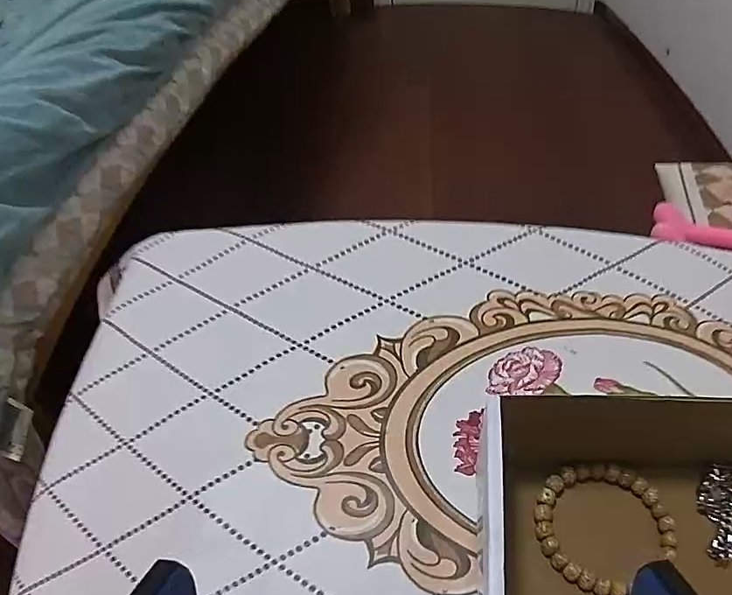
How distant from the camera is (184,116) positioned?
705 mm

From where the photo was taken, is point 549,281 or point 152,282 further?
point 152,282

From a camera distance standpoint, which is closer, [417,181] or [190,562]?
[190,562]

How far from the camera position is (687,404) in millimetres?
208

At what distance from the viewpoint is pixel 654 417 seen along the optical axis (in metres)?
0.218

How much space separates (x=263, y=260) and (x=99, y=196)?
0.916 ft

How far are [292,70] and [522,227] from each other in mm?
1534

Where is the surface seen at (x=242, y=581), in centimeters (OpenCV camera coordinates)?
(-6.6, 14.0, 23.9)

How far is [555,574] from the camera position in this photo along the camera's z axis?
0.223 metres

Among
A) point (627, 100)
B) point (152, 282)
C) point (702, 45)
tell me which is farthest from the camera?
point (627, 100)

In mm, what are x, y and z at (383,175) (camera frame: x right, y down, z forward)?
(37, -284, 1223)

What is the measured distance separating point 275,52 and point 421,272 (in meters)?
1.760

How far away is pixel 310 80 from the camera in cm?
162.0

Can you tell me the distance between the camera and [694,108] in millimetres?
1270

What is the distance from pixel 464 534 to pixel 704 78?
1.492 m

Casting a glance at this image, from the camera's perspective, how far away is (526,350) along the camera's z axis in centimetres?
31.6

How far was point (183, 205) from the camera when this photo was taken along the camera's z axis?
1234 mm

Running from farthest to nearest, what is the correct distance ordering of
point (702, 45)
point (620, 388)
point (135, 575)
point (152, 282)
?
point (702, 45), point (152, 282), point (620, 388), point (135, 575)

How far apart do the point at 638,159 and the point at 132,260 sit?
1.237 m

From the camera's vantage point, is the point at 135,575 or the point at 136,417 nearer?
the point at 135,575

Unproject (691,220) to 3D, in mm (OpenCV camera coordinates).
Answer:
(507, -147, 739)

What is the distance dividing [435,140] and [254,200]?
1.521ft

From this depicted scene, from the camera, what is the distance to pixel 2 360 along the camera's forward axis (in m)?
0.400
